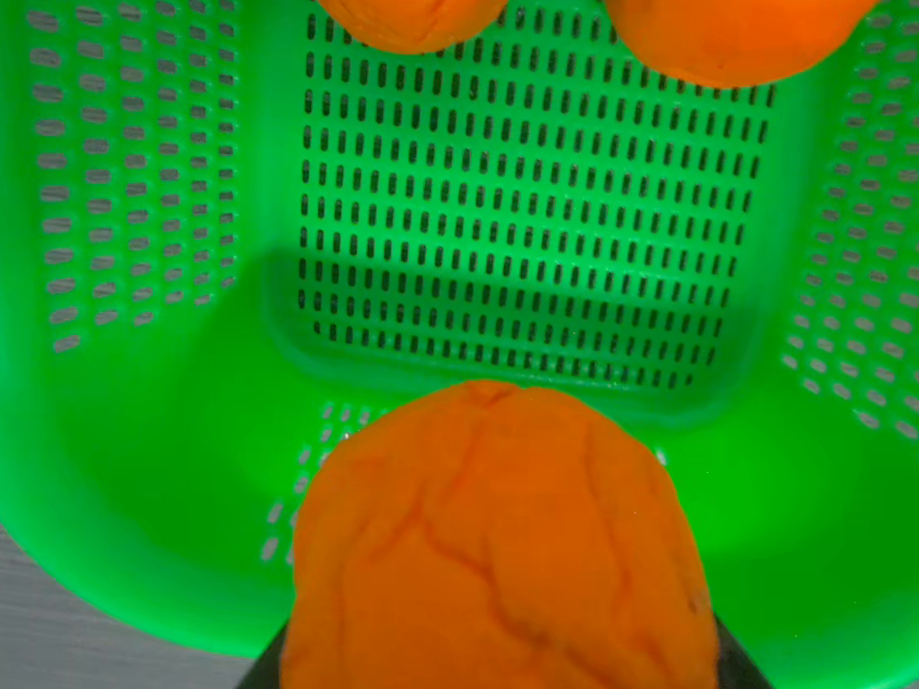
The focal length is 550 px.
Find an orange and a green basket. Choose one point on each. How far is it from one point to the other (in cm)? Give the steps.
Orange: at (452, 631), depth ≈ 5.6 cm
Green basket: at (255, 227), depth ≈ 20.4 cm
Offset across the image ≈ 10.2 cm
Depth offset = 20.4 - 5.6 = 14.8 cm
Straight-line distance = √(offset across the image² + depth offset²) = √(10.2² + 14.8²) = 18.0 cm
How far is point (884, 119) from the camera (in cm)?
17.5
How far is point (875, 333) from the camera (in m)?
0.172
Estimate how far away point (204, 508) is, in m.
0.162
